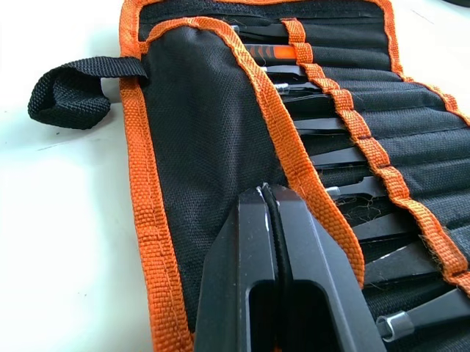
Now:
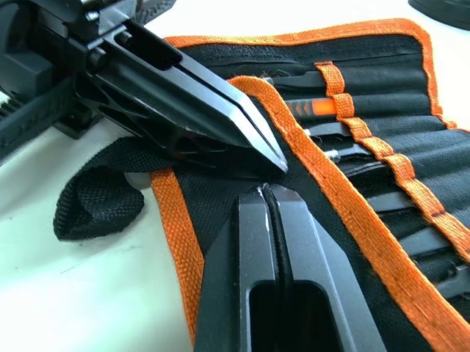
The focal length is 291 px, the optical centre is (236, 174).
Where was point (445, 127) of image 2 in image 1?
[401, 81]
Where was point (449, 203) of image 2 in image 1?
[378, 131]
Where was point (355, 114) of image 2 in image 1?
[313, 61]
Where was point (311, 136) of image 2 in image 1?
[270, 76]
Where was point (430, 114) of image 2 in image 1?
[390, 70]
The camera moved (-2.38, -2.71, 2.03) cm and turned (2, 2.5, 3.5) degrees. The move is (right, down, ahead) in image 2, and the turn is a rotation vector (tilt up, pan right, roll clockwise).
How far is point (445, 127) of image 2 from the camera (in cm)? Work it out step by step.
Same point in image 1: (401, 81)
Lens distortion: small
Without the rotation = (401, 81) rotated by (-2, -2.5, -3.5) degrees = (378, 85)
Shift in x = 378 - 445 = -67 px
Pixels from centre = 378 - 236 = 142 px
Depth = (focal length · move right - pixels from centre · move ahead) / shift = (291 · (-2.38) - 142 · 2.03) / (-67) = (-692.58 - 288.26) / (-67) = -980.84 / (-67) = 14.6 cm
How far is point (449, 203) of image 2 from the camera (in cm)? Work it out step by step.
Same point in image 1: (378, 131)
Lens distortion: small
Without the rotation = (378, 131) rotated by (-2, -2.5, -3.5) degrees = (359, 134)
Shift in x = 359 - 449 = -90 px
Pixels from centre = 359 - 236 = 123 px
Depth = (focal length · move right - pixels from centre · move ahead) / shift = (291 · (-2.38) - 123 · 2.03) / (-90) = (-692.58 - 249.69) / (-90) = -942.27 / (-90) = 10.5 cm
